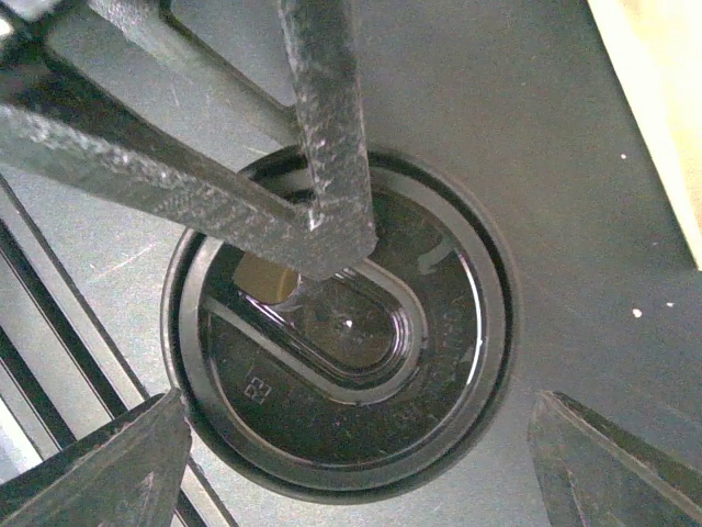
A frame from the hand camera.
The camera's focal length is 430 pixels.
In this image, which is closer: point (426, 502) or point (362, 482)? point (362, 482)
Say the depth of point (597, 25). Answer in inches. 8.7
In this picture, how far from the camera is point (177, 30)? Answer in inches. 4.9
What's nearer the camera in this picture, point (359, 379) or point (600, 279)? point (359, 379)
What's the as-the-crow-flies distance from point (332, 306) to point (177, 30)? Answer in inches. 3.8
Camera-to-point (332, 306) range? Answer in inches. 3.8
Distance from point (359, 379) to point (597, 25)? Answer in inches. 9.2
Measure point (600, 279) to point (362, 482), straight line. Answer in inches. 7.1
